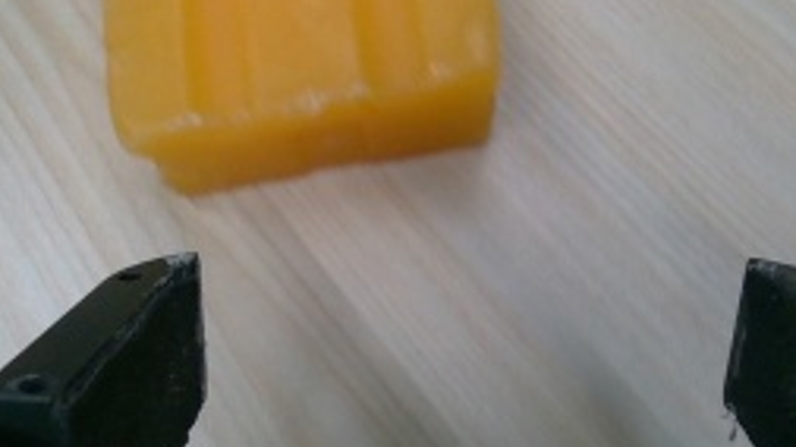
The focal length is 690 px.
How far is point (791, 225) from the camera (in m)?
0.142
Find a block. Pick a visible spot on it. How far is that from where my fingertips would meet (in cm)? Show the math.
Where the fingertips would meet: at (452, 278), depth ≈ 11.2 cm
Block: at (294, 4), depth ≈ 12.2 cm
Ahead = object depth - fingertip depth = 12.2 - 11.2 = 1.0 cm
Right of the fingertips ≈ -2.7 cm
Down from the fingertips ≈ -4.8 cm
Total distance = sqrt(ahead^2 + right^2 + down^2) = sqrt(1.0^2 + (-2.7)^2 + (-4.8)^2) = 5.6 cm
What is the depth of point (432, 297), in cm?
13.9
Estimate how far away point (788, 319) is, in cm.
8.2
